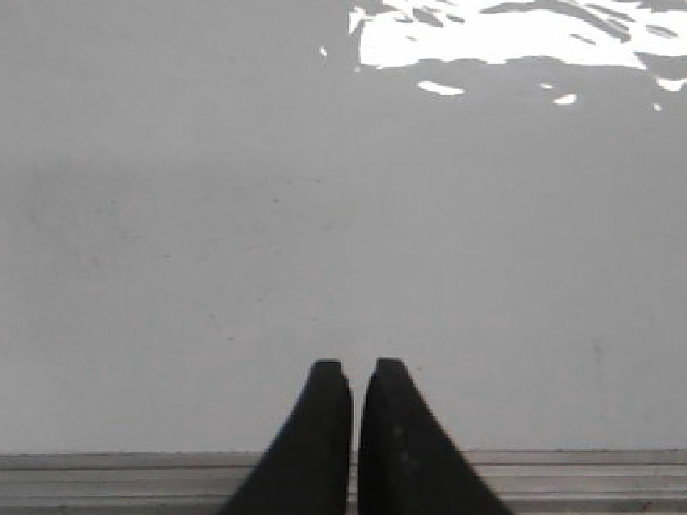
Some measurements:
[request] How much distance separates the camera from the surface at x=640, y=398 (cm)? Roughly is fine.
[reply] Roughly 16 centimetres
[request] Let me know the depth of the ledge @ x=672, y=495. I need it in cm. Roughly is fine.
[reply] Roughly 15 centimetres
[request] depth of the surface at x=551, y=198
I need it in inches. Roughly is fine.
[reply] Roughly 7 inches
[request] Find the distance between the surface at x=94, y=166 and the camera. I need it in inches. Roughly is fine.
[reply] Roughly 6 inches
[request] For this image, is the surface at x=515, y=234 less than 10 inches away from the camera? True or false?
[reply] True
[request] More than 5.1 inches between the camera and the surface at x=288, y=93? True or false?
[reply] True
